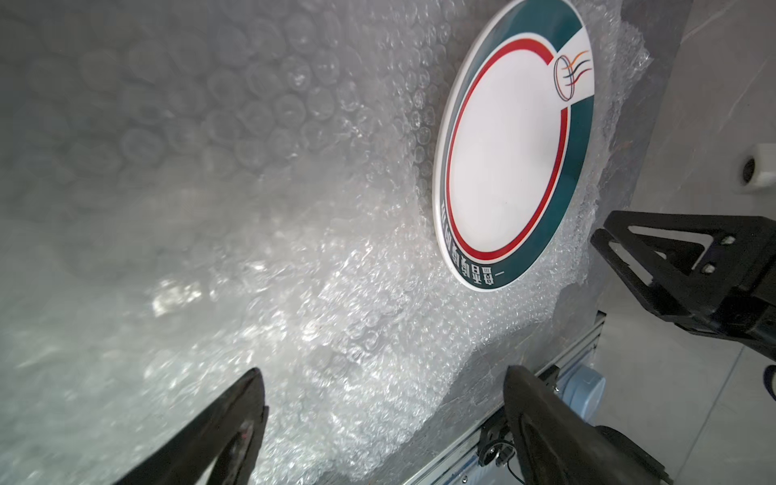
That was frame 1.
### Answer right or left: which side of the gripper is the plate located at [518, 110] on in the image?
right

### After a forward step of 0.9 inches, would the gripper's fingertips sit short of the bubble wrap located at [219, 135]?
yes

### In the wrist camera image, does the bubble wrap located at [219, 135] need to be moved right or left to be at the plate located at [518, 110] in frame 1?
right

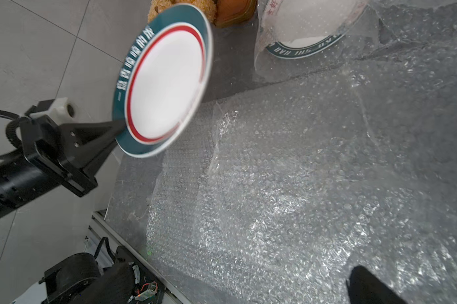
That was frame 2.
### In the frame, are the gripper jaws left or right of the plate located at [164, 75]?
right

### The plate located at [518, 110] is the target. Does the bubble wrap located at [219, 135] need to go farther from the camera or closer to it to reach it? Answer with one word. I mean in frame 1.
farther

